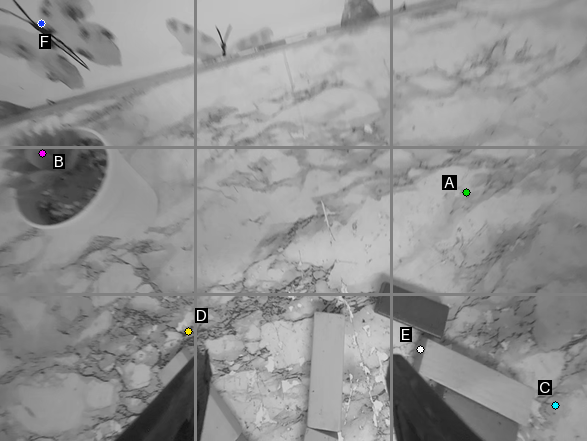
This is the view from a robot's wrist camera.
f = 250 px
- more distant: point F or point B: point F
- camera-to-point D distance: 25.7 cm
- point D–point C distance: 34.6 cm
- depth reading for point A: 26.9 cm
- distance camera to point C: 21.4 cm
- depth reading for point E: 23.0 cm
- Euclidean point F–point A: 52.2 cm
